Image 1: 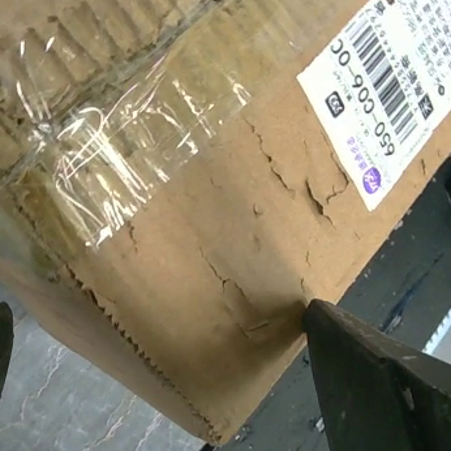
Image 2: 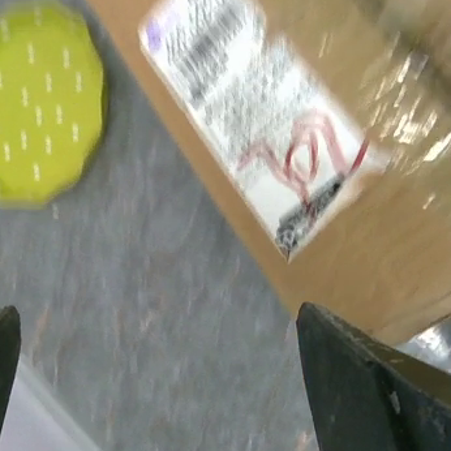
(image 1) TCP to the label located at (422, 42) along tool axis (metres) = 0.077
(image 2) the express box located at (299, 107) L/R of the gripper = right
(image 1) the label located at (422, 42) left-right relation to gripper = right
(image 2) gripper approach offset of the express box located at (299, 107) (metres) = 0.092
